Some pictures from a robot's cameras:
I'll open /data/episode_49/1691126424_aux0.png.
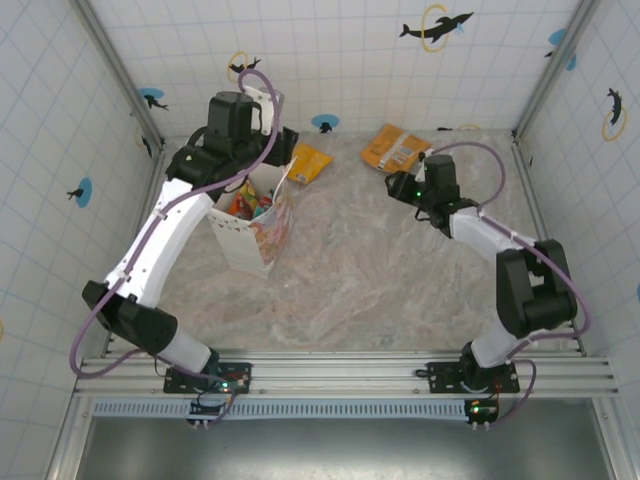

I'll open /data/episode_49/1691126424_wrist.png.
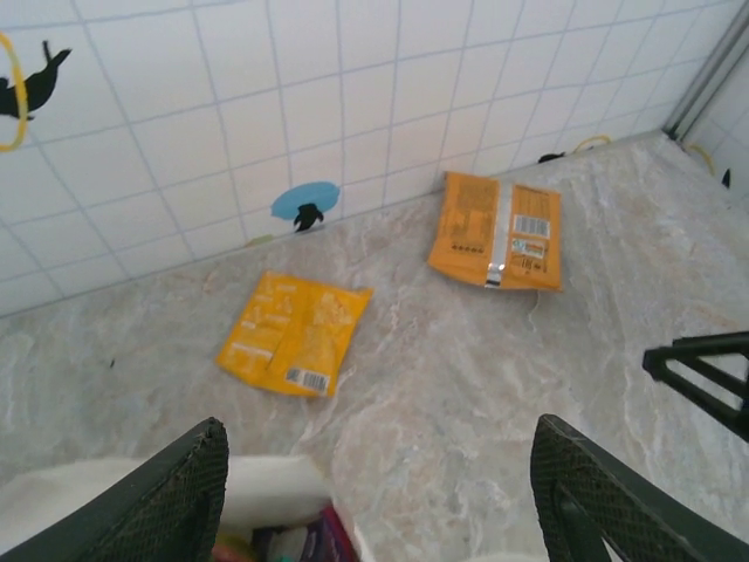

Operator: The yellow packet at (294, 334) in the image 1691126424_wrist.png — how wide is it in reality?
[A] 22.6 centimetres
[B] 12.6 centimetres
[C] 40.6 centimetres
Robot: B
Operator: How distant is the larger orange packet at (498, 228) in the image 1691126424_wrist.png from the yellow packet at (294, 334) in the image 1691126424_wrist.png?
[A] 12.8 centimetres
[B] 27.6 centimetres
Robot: B
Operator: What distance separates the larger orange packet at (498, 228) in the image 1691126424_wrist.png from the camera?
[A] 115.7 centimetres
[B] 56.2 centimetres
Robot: B
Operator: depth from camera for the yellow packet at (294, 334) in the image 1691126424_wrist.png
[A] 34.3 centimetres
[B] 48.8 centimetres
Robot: B
